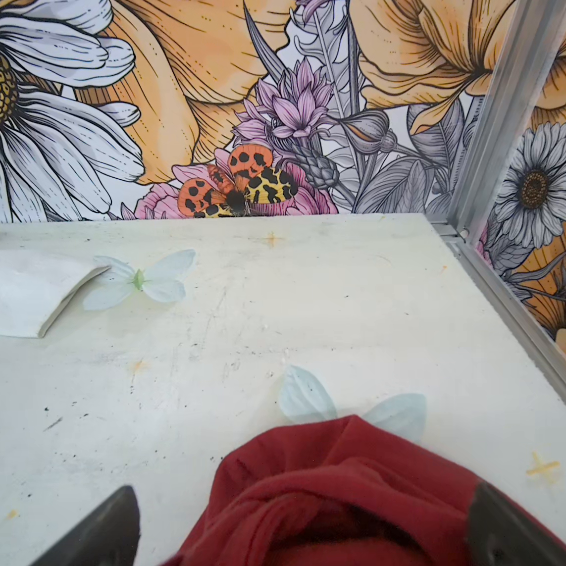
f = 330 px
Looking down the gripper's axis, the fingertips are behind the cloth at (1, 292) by 200 mm.
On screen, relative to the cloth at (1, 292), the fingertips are lower.
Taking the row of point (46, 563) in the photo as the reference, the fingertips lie above it.
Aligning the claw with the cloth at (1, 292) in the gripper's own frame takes 253 mm left and 24 mm down.
